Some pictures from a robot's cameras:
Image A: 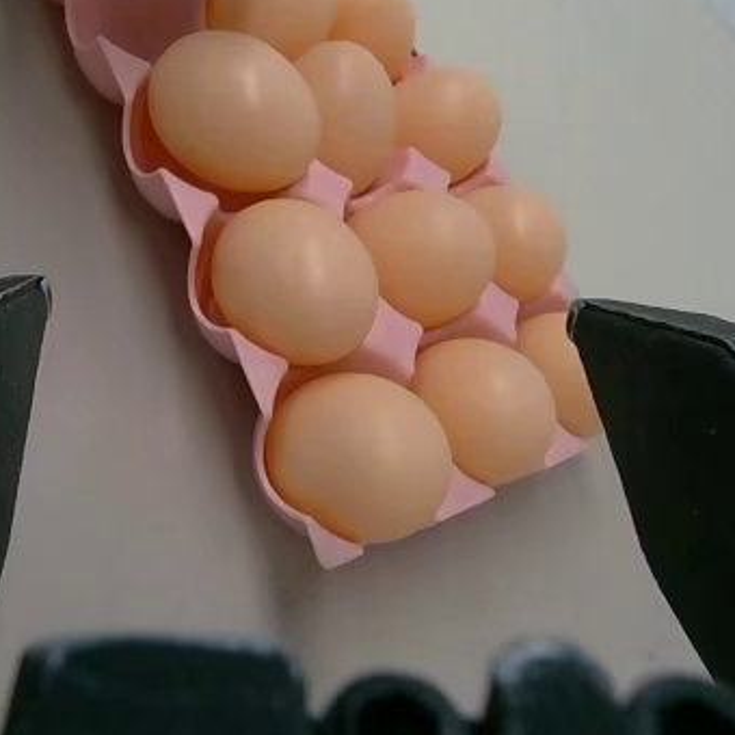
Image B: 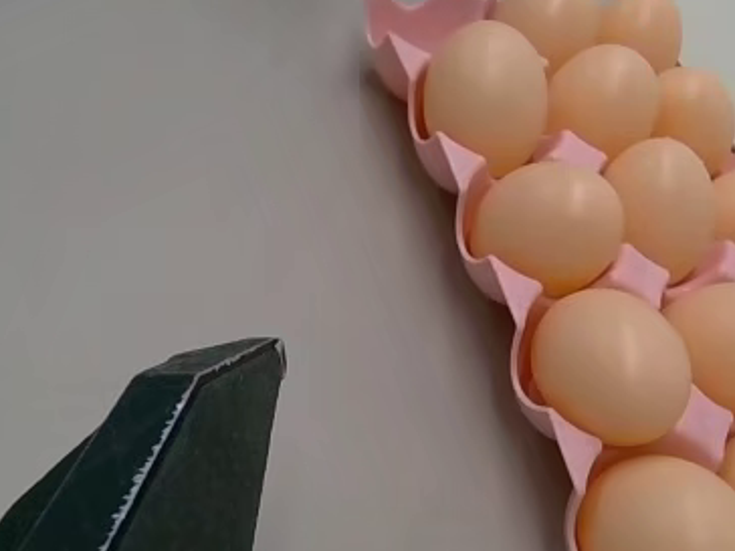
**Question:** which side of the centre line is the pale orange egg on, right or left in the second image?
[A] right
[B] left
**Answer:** [A] right

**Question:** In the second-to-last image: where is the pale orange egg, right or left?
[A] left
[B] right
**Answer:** [A] left

